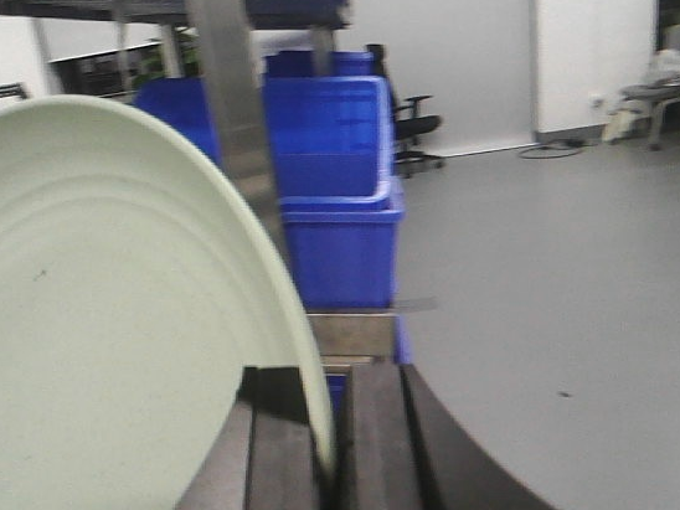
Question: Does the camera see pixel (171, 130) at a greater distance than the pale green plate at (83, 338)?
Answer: No.

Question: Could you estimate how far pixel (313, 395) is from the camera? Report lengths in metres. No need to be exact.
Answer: Its depth is about 0.10 metres.

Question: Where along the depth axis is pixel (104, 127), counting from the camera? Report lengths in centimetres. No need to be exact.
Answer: Around 15 centimetres.

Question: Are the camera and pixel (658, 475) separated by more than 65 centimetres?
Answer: Yes.

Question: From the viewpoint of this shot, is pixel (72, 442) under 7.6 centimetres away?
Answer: No.

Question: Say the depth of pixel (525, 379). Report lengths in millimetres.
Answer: 2097 millimetres from the camera.

